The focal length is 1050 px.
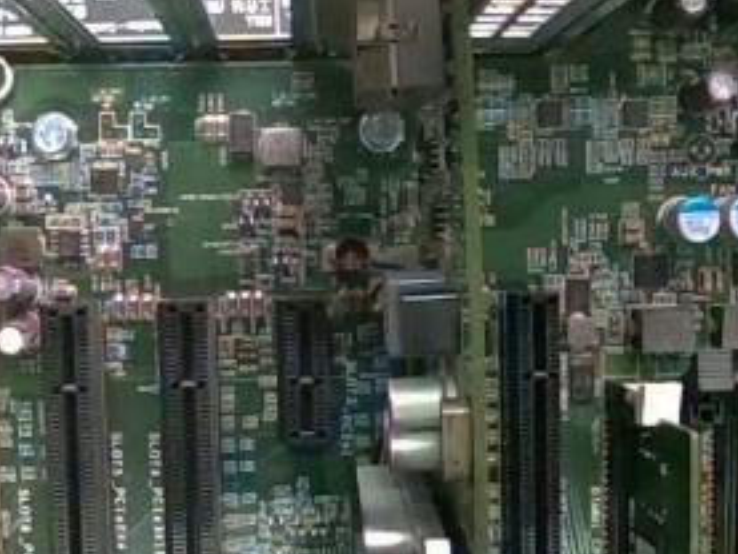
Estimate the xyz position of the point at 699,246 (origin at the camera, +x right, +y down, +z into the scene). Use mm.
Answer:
(61, -6, 194)

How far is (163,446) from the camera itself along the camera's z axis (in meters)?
0.188

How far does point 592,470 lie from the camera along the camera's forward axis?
0.635 feet

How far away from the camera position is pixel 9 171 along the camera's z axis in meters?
0.186

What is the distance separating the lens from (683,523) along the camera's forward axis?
16.8 centimetres

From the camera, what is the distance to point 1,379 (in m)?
0.184

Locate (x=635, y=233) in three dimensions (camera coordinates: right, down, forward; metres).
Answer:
(0.049, -0.008, 0.193)

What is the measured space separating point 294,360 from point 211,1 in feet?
0.213

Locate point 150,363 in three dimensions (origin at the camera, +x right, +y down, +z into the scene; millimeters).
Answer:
(-39, 16, 188)

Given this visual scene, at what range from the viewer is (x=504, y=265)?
19.2 cm

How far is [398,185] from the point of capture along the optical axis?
0.625ft

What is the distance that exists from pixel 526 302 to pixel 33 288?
86 millimetres

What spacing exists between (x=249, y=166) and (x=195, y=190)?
1.0 cm

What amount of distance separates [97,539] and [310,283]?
0.197 ft

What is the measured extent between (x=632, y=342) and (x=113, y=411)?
95 mm

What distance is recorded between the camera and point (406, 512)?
5.22 inches

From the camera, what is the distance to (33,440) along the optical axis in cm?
18.6

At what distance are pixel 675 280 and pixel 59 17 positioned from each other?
0.381ft
